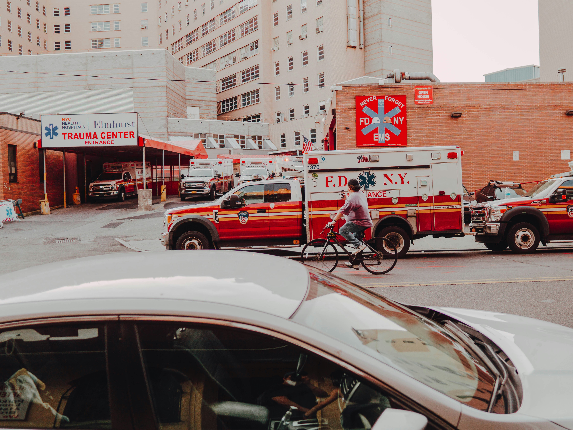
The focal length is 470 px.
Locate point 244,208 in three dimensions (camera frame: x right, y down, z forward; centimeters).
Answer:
(-111, -18, 1280)

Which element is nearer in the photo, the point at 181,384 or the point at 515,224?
the point at 181,384

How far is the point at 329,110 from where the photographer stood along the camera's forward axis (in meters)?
25.8

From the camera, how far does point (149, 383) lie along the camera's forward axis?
1680 millimetres

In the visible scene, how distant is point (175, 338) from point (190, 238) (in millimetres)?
11105

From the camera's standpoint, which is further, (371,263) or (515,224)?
(515,224)

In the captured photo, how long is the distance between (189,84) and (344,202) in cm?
5661

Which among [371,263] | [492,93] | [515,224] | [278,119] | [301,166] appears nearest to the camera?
[371,263]

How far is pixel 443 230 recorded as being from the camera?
1277 centimetres

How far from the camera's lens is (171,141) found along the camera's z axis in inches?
1378

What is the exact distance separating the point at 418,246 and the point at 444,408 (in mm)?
14316

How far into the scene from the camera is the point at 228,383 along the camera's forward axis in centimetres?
178

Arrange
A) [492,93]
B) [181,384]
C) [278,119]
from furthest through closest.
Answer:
[278,119] > [492,93] > [181,384]

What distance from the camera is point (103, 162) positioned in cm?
3637

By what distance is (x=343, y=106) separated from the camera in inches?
895

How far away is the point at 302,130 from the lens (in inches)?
2324

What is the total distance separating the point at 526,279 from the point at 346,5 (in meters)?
55.9

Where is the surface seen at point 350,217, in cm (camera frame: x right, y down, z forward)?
(133, 5, 974)

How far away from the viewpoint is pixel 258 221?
12831 millimetres

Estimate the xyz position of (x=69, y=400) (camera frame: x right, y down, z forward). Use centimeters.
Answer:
(-79, 67, 176)

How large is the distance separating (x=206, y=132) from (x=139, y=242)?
43723 millimetres

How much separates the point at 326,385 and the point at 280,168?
33.8 meters

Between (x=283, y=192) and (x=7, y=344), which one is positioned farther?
(x=283, y=192)
